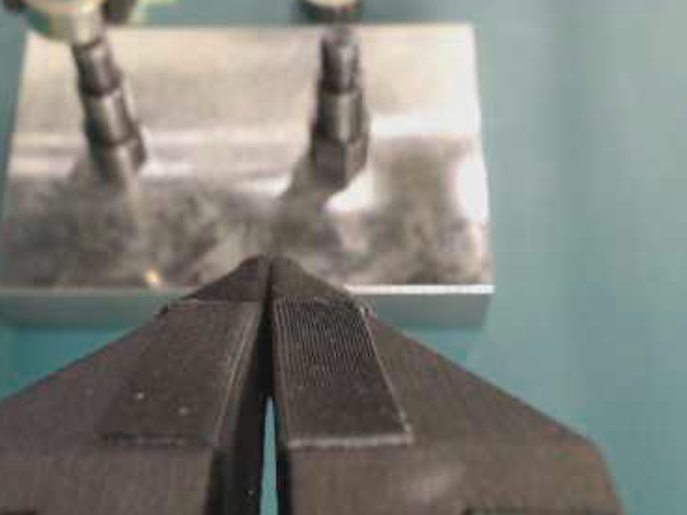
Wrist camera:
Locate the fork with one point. no fork in view
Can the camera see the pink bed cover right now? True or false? false
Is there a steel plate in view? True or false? true
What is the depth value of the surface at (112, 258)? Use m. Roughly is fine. 0.36
